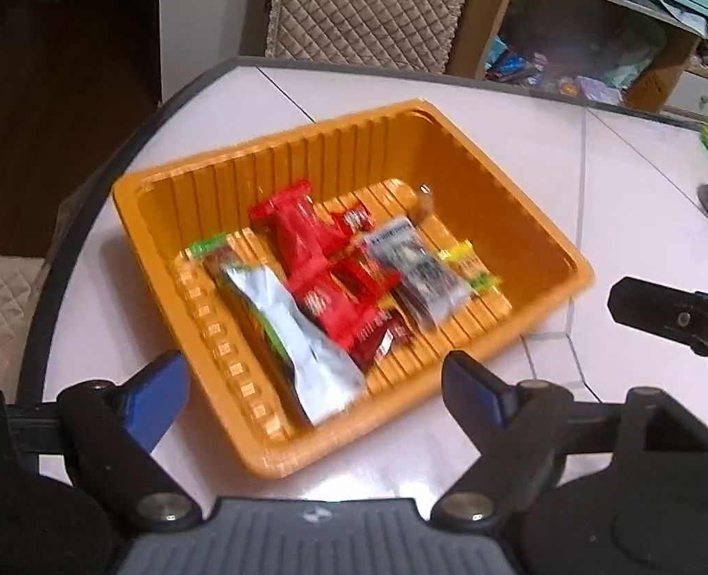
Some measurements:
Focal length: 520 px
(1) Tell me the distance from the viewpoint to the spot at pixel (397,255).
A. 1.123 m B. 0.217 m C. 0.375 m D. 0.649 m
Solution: C
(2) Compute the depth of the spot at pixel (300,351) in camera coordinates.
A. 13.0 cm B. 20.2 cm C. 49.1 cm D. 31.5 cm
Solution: D
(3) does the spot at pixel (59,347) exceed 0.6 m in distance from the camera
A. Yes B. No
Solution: B
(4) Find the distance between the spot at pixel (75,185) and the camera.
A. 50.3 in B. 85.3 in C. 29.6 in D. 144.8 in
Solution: A
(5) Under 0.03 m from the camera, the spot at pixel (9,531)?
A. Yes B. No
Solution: B
